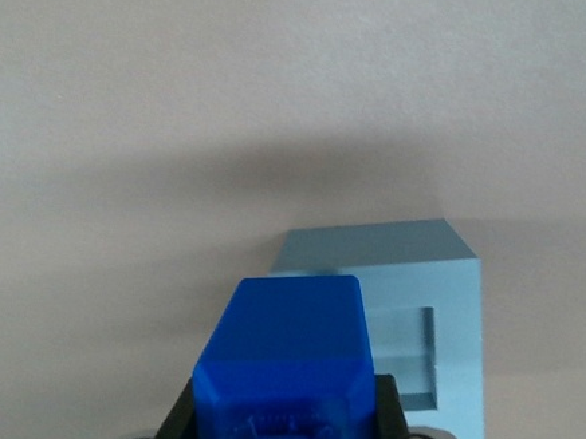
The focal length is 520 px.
Question: distance from camera to the spot seen at (286, 406)? In m, please. Leave out the unit.
Answer: 0.125

Question: So how far away from us is pixel (239, 359) in this picture? In m, please. Leave out the unit.
Answer: 0.135

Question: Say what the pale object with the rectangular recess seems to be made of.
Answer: Probably plastic

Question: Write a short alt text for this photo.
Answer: A deep blue piece with black parts at its sides sits in front of a light blue boxy object against a plain greyish-beige surface.

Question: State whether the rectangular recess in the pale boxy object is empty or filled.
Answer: It looks empty

